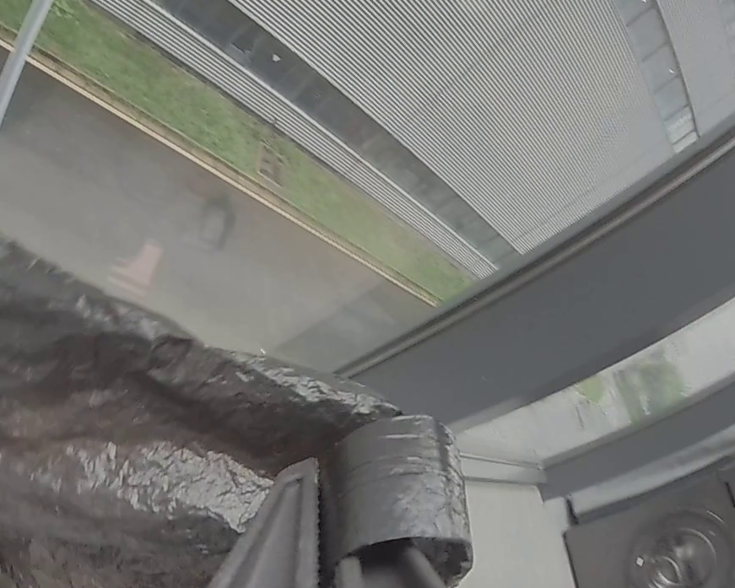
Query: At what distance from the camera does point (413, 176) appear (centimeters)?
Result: 54
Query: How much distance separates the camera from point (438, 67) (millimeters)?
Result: 486
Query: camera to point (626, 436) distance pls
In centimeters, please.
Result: 167
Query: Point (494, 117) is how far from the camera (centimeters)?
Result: 51
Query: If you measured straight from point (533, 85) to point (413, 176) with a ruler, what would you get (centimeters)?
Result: 20
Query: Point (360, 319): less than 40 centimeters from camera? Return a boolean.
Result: false
